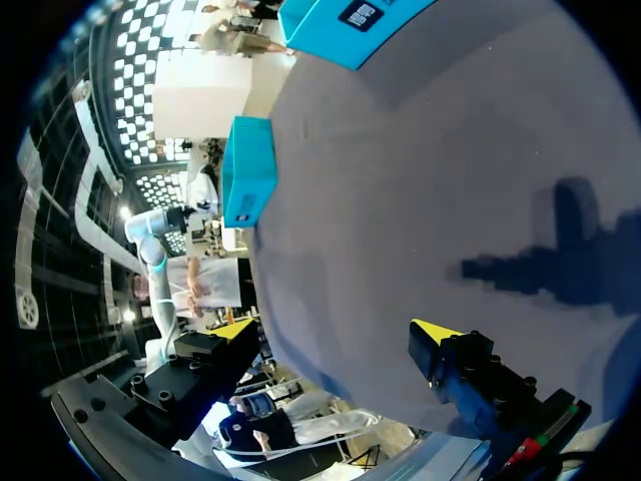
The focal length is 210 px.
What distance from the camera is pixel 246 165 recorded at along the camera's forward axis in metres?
0.567

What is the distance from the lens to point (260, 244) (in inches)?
32.58

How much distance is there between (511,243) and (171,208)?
0.978 meters

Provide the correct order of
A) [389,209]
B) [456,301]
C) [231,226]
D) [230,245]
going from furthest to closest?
[230,245] > [231,226] > [389,209] > [456,301]

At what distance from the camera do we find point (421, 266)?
0.252m

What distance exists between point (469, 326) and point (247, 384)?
18.256 feet

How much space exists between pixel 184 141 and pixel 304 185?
7.550m

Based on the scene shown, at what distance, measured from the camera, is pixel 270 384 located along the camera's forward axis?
13.350 feet

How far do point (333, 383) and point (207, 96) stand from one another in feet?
20.439

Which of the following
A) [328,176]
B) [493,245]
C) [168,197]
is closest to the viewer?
[493,245]

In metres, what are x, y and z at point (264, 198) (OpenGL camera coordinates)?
(-0.243, 0.165, -0.694)

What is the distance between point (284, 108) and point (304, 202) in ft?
1.140

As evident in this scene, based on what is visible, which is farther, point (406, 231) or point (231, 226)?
point (231, 226)

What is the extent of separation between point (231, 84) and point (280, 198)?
570.0cm

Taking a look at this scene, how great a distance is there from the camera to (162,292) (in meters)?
0.651

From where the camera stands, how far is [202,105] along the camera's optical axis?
3.799 meters

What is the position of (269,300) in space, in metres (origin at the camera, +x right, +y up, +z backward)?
(-0.267, -0.222, -0.823)

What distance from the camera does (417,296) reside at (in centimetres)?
25.9

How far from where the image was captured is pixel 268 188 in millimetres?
637

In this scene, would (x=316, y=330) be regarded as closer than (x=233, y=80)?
Yes

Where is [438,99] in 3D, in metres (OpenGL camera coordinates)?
(0.128, 0.181, -0.190)

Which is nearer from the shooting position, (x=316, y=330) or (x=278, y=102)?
(x=316, y=330)

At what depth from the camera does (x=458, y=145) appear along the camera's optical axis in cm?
18.7
